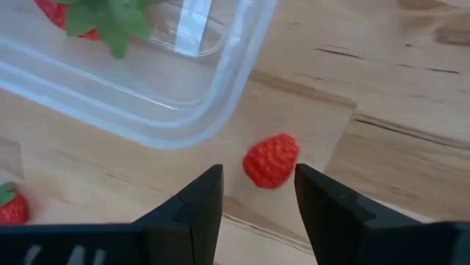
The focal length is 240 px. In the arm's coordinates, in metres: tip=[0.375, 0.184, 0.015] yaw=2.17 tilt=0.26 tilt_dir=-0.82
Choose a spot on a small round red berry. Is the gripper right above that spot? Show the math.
Small round red berry: at (272, 160)
Where the gripper would land: (267, 159)
Offset right in the picture ≈ 0.002 m
Offset up in the picture ≈ 0.000 m
Picture right, in the arm's axes = (cos(yaw), sin(yaw)) = (cos(2.17), sin(2.17)) = (-0.564, 0.826)
Picture up, in the arm's axes = (-sin(yaw), cos(yaw)) = (-0.826, -0.564)
Move = offset right · picture right + offset up · picture up = 0.002 · (-0.564, 0.826) + 0.000 · (-0.826, -0.564) = (-0.001, 0.002) m
Goal = tip + move = (0.375, 0.184) + (-0.001, 0.002) = (0.374, 0.186) m
Distance to move = √((-0.001)² + 0.002²) = 0.002 m
Lined up (within 0.02 m)? 0.002 < 0.02, so yes
